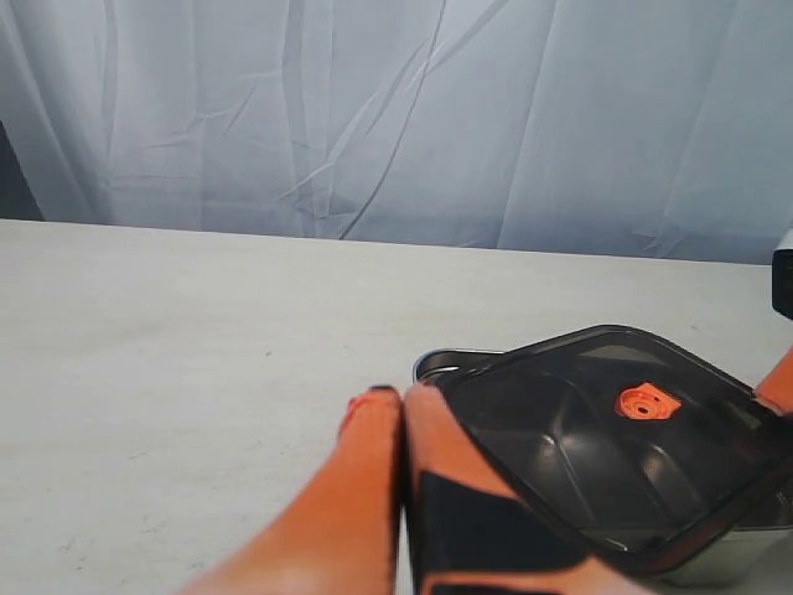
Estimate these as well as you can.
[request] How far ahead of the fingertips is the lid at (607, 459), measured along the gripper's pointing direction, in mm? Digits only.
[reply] 228
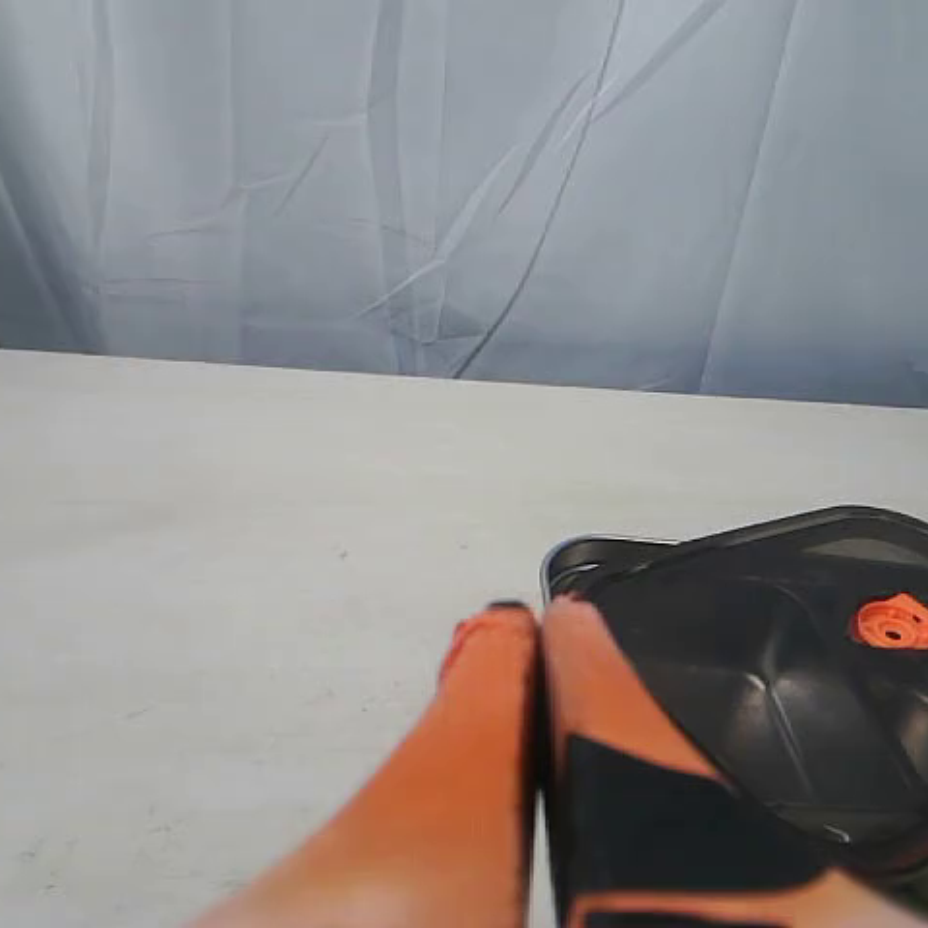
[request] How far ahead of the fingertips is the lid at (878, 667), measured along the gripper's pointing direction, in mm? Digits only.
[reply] 244
